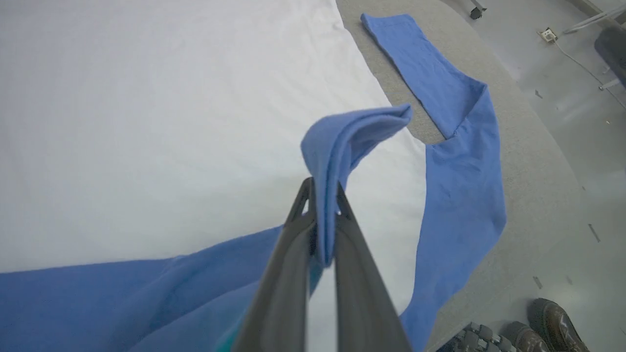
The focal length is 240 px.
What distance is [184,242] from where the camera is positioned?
0.158m

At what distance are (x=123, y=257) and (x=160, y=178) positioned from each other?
54 millimetres

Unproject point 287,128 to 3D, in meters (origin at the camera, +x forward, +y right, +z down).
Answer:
(0.215, -0.022, -0.034)

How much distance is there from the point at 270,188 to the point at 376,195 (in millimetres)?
96

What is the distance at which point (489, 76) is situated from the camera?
374 mm

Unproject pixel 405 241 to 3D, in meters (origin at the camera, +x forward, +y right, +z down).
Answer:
(0.207, 0.081, 0.066)

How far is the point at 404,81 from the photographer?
294mm

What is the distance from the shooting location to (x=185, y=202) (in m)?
0.167

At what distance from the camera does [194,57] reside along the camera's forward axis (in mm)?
213

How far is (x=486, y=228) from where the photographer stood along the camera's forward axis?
237 millimetres

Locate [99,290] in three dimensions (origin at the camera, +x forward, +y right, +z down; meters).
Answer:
(0.131, -0.123, 0.072)

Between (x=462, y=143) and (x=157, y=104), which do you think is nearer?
(x=157, y=104)

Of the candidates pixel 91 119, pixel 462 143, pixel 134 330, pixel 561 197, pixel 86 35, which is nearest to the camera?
pixel 134 330

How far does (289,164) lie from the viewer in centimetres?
20.3

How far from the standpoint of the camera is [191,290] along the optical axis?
14.4 centimetres

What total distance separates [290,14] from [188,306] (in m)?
0.302

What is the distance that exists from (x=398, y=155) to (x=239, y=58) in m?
0.183

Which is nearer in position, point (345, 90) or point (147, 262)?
point (147, 262)

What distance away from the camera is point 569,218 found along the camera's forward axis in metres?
0.289

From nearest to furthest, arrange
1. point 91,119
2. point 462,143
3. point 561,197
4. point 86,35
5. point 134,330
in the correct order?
point 134,330
point 91,119
point 86,35
point 462,143
point 561,197

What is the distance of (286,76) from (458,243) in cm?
23.0

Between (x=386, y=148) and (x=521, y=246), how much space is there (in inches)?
7.37
